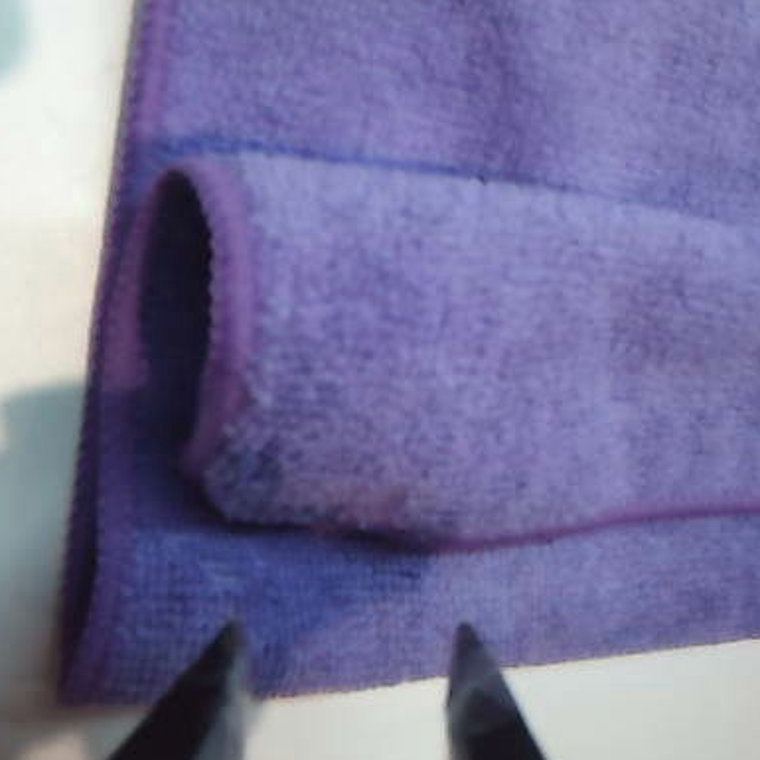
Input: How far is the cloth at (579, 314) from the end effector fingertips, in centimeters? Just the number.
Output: 6.9
